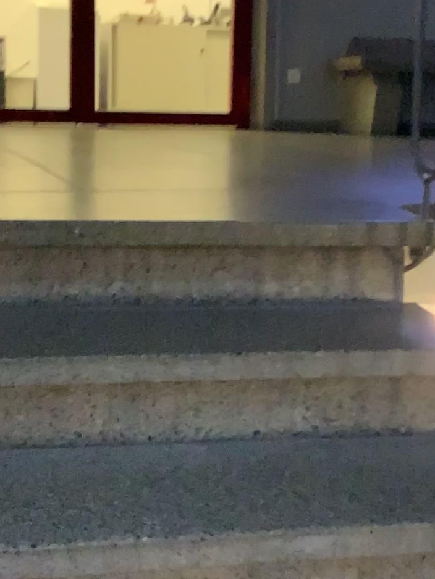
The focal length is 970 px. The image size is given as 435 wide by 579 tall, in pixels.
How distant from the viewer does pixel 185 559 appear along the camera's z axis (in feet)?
4.50

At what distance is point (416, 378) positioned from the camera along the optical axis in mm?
1685

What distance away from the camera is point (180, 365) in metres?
1.62

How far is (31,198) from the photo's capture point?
6.75 feet

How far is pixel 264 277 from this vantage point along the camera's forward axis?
191 centimetres

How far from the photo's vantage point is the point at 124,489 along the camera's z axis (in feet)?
4.89

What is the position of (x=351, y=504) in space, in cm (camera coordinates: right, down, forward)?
(20, 31, 146)

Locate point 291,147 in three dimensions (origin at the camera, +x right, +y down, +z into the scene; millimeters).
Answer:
(256, -491, 3320)

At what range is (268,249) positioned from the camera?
1.91 metres

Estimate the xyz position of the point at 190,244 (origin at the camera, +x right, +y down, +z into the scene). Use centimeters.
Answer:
(-5, -9, 189)

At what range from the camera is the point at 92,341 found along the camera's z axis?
166 cm

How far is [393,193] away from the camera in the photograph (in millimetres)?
2231
